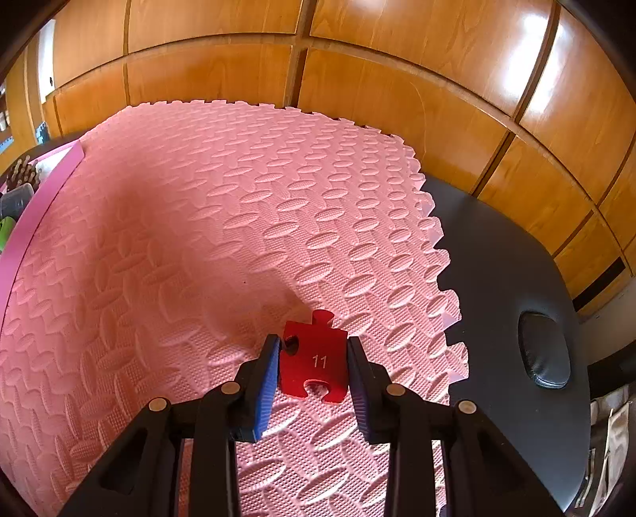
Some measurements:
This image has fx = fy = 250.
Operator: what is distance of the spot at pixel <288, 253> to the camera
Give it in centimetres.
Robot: 16.5 centimetres.
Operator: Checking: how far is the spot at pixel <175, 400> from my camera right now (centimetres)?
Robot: 9.8 centimetres.
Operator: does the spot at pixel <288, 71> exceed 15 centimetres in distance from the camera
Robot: Yes.
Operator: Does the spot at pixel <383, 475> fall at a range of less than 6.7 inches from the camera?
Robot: Yes.
